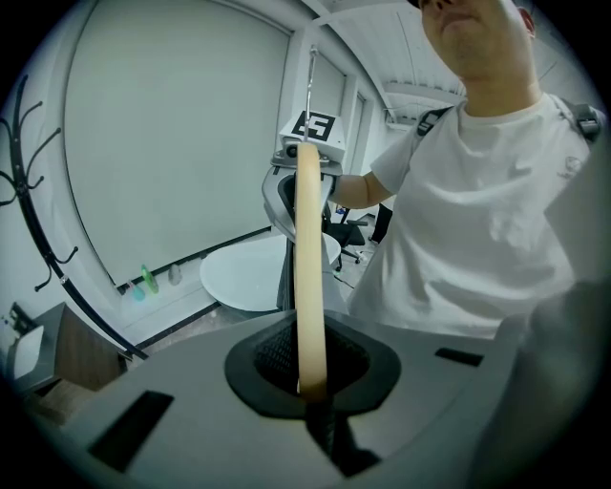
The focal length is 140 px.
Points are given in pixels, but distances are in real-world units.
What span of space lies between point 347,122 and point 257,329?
2.333 m

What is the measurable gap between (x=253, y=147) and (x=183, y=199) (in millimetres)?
671

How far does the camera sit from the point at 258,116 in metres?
0.899

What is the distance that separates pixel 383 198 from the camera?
383 millimetres

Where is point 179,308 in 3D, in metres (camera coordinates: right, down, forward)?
(-0.958, 0.494, 0.818)

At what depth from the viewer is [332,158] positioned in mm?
192

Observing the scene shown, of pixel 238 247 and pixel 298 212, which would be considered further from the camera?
pixel 238 247

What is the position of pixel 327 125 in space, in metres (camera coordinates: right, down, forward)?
(0.030, -0.166, 0.168)

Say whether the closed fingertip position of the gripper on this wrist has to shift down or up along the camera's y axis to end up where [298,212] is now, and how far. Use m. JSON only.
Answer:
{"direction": "up", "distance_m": 0.072}

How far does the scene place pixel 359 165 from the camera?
2.428 metres

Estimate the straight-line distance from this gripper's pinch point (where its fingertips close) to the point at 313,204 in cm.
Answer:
8.1

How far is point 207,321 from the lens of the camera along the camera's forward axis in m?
0.968

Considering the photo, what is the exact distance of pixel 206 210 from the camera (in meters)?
0.958

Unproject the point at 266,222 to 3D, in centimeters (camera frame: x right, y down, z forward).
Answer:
(-42.5, -23.0, 150.6)

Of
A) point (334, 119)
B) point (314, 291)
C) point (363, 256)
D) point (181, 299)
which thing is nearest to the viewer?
point (314, 291)

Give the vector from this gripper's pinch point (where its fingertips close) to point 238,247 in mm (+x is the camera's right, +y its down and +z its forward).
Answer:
(-536, -19, 943)

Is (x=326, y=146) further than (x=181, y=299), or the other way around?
(x=181, y=299)

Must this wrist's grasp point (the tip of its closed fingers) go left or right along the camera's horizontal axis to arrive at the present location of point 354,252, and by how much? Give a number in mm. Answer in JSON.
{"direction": "right", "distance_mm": 750}

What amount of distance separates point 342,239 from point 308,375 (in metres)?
1.654

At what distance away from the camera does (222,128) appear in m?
0.763

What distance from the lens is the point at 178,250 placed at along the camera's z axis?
34.65 inches

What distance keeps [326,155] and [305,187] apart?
0.469 feet

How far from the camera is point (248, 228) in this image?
1.354 m

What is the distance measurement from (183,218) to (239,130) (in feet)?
2.505

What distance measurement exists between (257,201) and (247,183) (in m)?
0.196

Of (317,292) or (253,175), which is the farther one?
(253,175)

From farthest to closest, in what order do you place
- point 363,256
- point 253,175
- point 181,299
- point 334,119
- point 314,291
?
point 363,256 → point 253,175 → point 181,299 → point 334,119 → point 314,291
